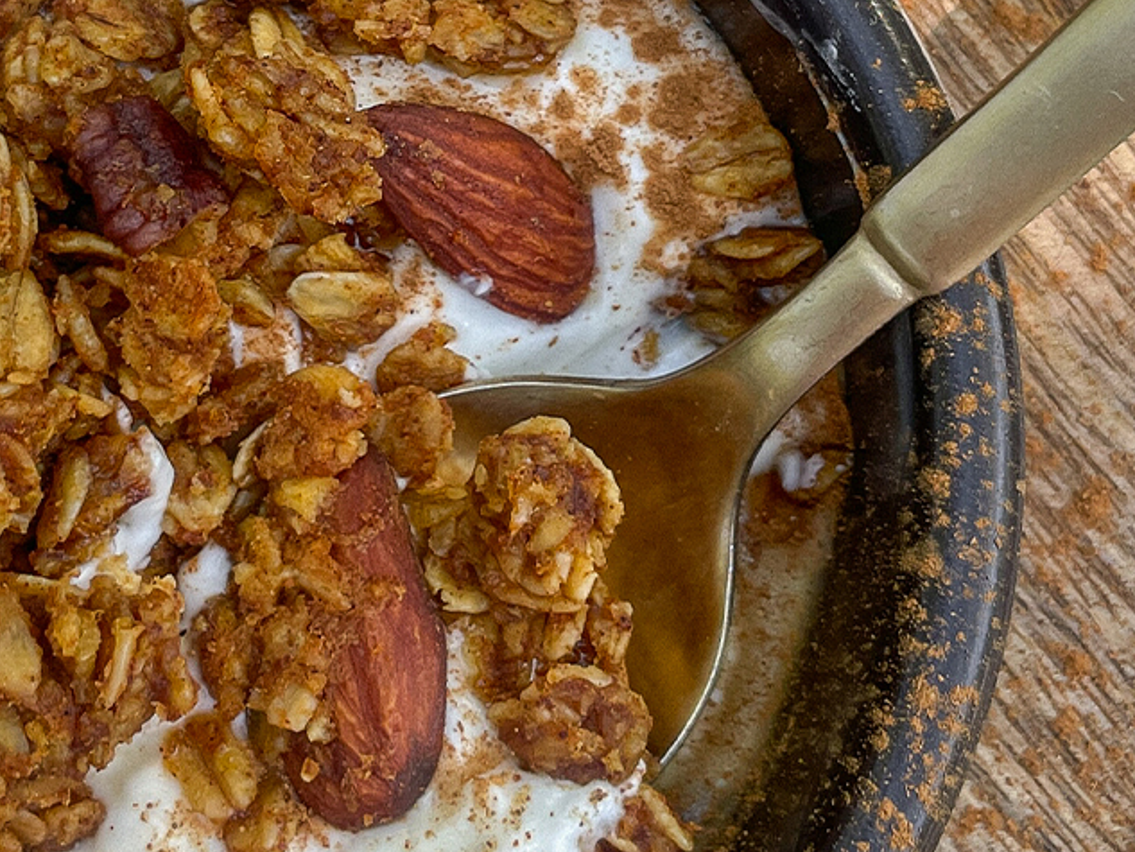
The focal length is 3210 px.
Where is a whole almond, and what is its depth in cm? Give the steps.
Position in the image: (375, 668)
Opposite edges: (355, 833), (382, 454)
Size in the image = sqrt((382 - 355)^2 + (833 - 454)^2) = 380 px
True size: about 2.4 cm
Distance = focal length * true size / size in the image = 3210 * 2.4 / 380 = 20.3 cm
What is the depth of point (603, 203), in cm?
21.2
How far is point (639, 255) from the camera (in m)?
0.212
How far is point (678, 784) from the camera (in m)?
0.212
